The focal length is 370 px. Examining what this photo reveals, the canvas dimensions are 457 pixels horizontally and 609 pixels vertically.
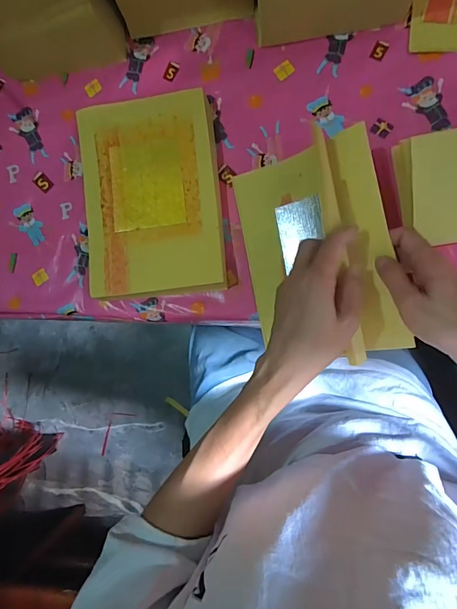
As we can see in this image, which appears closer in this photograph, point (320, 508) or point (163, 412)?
point (320, 508)

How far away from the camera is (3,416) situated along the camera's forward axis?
128.3 cm

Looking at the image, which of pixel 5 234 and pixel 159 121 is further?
pixel 5 234

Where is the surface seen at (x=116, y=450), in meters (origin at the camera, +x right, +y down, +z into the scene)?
(-0.379, 0.494, 1.232)

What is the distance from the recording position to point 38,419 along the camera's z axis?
1278 millimetres

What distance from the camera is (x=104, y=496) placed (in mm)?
1242

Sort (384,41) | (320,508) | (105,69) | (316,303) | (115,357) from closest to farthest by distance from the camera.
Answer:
(320,508) → (316,303) → (384,41) → (105,69) → (115,357)

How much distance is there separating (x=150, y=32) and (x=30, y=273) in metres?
0.343

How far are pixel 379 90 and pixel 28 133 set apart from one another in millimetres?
442

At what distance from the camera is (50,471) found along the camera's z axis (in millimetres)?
1265

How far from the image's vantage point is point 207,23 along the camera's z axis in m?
0.456

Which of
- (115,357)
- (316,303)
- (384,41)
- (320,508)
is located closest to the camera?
(320,508)

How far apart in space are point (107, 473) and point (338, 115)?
4.140ft

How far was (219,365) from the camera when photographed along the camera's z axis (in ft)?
1.989

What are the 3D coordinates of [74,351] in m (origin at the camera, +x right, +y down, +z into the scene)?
(-0.534, 0.161, 1.264)

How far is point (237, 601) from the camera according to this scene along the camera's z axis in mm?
208

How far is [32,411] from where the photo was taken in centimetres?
128.5

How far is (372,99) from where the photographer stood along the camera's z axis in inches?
16.45

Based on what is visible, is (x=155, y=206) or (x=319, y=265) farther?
(x=155, y=206)

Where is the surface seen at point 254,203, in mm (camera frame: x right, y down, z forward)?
(30, -119, 431)

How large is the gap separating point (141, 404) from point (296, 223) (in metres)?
0.999

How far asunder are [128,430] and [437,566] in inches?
45.71

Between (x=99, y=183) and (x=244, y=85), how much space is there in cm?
21.3
